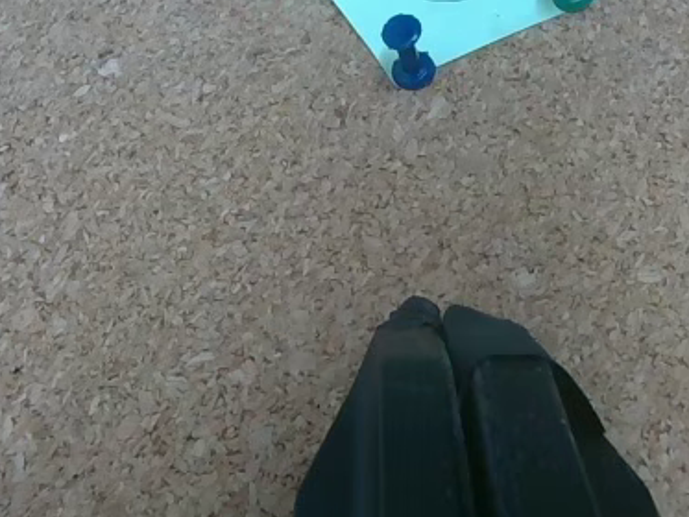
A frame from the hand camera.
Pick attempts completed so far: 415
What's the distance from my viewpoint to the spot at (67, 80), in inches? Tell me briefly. Somewhere near 5.4 in.
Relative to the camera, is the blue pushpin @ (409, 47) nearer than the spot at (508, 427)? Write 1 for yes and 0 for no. 0
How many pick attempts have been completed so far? 415 pick attempts
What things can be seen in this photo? A blue pushpin, part of a green pin, a light turquoise sheet and a dark gripper are in view.
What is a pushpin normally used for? Fixing paper to a board
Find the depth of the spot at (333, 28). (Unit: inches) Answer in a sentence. It's roughly 5.5 in from the lens.
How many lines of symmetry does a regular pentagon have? A regular pentagon has five lines of symmetry.
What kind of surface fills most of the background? A speckled tan cork surface
